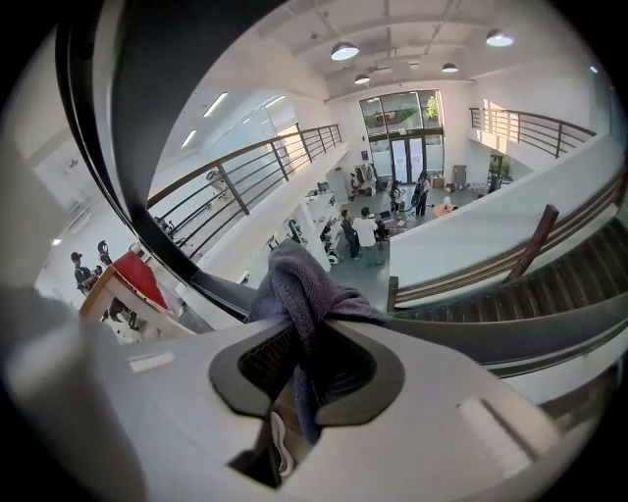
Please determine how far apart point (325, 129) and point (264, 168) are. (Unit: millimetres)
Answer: Around 4088 mm
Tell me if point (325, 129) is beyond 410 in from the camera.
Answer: No
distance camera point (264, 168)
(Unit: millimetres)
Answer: Around 2178 mm
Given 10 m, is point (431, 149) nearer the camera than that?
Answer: Yes
